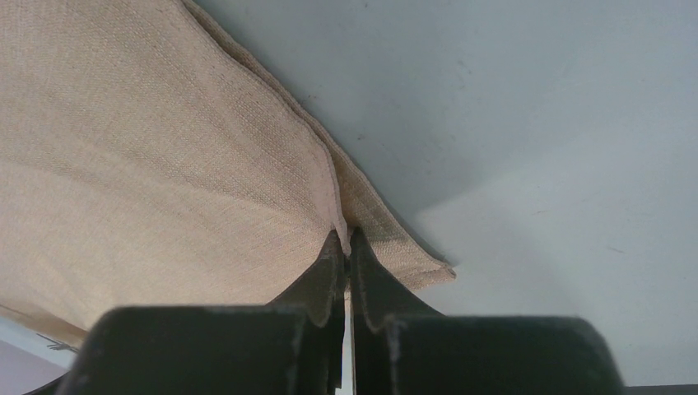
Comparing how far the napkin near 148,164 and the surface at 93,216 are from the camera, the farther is the surface at 93,216.
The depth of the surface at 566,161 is 4.0 in.
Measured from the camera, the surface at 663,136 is 3.5 in away.
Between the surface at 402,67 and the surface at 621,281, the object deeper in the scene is the surface at 621,281.
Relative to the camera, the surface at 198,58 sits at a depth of 4.3 in.
